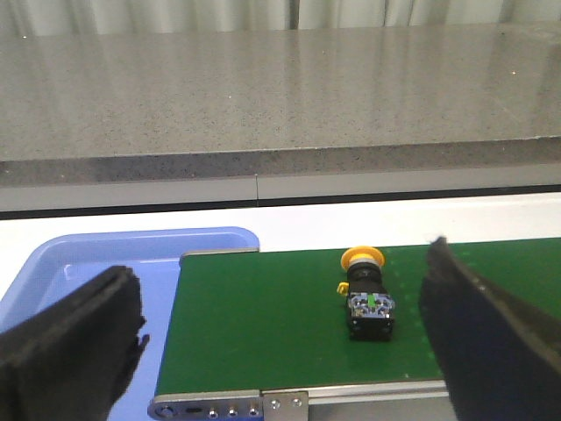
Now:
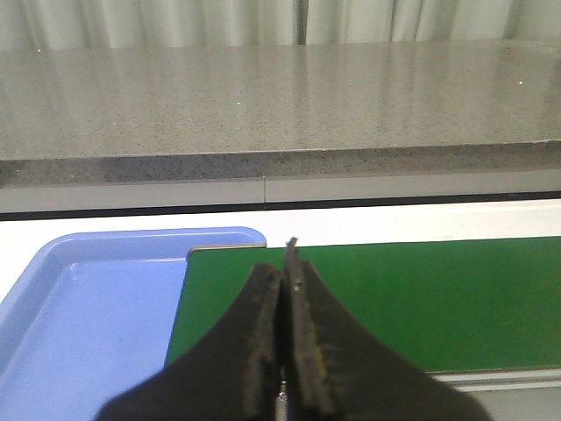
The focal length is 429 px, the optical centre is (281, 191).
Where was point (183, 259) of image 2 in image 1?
[177, 261]
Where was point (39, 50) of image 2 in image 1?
[24, 37]
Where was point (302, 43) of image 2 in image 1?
[295, 28]
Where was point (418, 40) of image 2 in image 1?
[412, 25]
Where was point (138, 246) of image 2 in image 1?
[131, 248]
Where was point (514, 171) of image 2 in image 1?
[505, 167]
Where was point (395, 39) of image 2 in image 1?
[389, 24]
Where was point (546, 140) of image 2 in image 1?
[537, 137]
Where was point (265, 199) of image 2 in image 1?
[257, 196]
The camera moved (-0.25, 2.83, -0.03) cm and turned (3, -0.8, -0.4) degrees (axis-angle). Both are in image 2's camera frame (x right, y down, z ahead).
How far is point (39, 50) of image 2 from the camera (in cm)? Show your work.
Match in image 1: (24, 37)
Lens distortion: small
Without the rotation = (24, 37) rotated by (-3, 0.8, 0.4) degrees = (37, 61)
Parallax in y = 61 - 50 = 11 px
Pixels from centre = 61 - 191 = -130 px
Depth = (focal length * move down - pixels from centre * move ahead) / parallax = (429 * 2.83 - (-130) * (-0.03)) / 11 = (1214.07 - 3.9) / 11 = 1210.17 / 11 = 110.0 cm
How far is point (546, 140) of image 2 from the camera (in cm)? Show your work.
Match in image 1: (537, 137)
Lens distortion: small
Without the rotation = (537, 137) rotated by (-3, 0.8, 0.4) degrees = (544, 161)
Parallax in y = 161 - 140 = 21 px
Pixels from centre = 161 - 191 = -30 px
Depth = (focal length * move down - pixels from centre * move ahead) / parallax = (429 * 2.83 - (-30) * (-0.03)) / 21 = (1214.07 - 0.9) / 21 = 1213.17 / 21 = 57.8 cm
